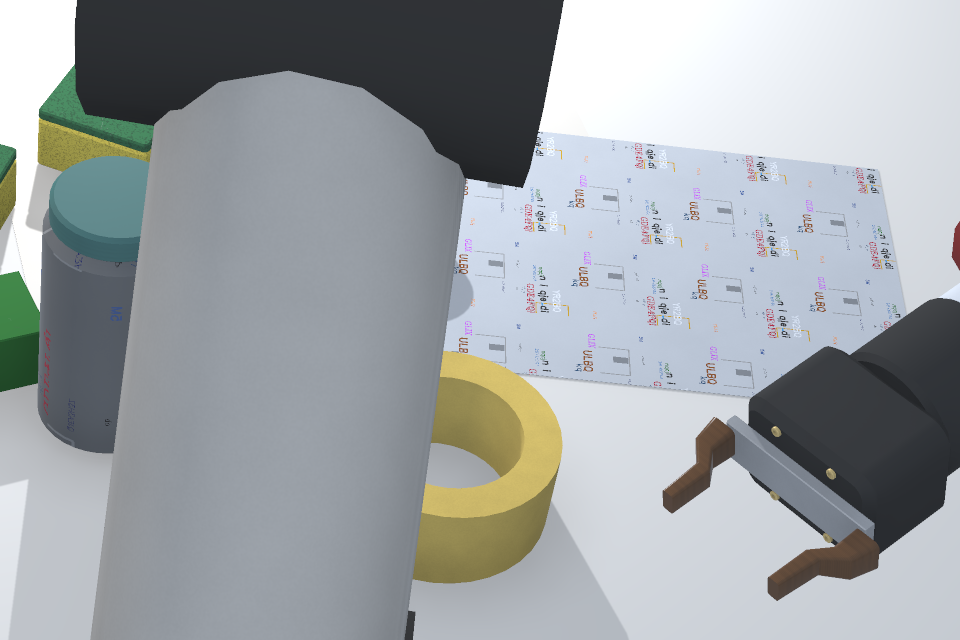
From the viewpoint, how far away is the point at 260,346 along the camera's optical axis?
22.22 inches

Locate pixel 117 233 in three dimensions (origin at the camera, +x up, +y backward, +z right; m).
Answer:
(0.040, -1.118, -0.167)

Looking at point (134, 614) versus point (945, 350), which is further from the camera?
point (945, 350)

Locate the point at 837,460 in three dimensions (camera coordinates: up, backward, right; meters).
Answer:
(-0.061, -1.058, 0.156)

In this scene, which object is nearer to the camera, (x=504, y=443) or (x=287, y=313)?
(x=287, y=313)

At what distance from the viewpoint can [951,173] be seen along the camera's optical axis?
1484mm

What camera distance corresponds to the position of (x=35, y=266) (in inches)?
51.41

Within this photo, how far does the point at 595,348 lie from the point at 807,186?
0.210 metres

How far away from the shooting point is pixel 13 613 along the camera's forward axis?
44.61 inches

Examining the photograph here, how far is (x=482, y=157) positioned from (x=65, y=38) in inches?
36.26

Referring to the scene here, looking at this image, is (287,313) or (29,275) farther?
(29,275)

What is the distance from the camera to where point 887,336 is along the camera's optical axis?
1.106 metres

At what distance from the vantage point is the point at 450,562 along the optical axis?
1.174m

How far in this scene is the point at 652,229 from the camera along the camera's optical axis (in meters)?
1.403

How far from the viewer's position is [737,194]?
143.8 cm

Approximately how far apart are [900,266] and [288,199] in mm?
898

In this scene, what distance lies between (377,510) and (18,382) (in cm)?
68.9

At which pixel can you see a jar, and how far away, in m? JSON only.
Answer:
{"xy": [88, 297], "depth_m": 1.136}
